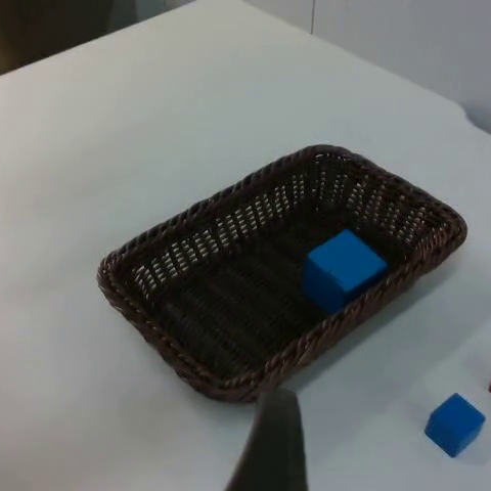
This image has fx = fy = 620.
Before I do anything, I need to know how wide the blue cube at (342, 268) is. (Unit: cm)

Somewhere near 6.9 centimetres.

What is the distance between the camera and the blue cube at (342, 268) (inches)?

Somewhere near 20.7 inches.

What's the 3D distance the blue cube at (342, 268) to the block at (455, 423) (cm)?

Just about 14.9 centimetres.

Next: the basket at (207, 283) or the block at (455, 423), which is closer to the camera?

The nearer one is the block.

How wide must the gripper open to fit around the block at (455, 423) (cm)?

3.4 centimetres wide.

